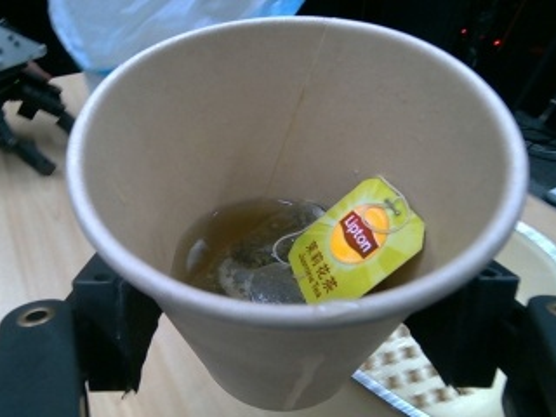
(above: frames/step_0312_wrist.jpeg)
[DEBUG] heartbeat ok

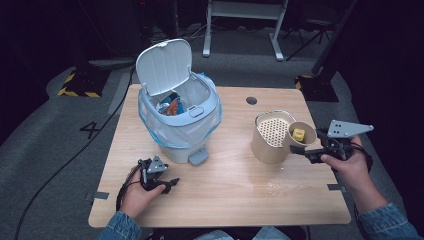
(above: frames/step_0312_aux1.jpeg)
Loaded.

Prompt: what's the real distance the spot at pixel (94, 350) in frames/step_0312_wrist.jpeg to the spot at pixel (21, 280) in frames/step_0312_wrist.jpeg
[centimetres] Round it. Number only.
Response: 30

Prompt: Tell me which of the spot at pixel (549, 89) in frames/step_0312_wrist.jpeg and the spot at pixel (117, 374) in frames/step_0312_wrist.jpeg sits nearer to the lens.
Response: spot at pixel (117, 374) in frames/step_0312_wrist.jpeg

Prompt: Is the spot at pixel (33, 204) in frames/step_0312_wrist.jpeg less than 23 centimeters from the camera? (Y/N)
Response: N.

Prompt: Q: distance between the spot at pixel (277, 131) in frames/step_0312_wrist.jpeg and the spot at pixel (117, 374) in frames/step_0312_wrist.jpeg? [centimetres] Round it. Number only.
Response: 7

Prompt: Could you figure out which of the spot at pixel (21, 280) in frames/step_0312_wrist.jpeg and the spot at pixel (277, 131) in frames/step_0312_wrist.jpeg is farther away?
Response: spot at pixel (21, 280) in frames/step_0312_wrist.jpeg

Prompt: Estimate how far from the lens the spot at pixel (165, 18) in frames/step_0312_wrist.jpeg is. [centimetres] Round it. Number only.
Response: 26

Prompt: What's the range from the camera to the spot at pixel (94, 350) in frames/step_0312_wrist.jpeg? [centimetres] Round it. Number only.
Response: 7

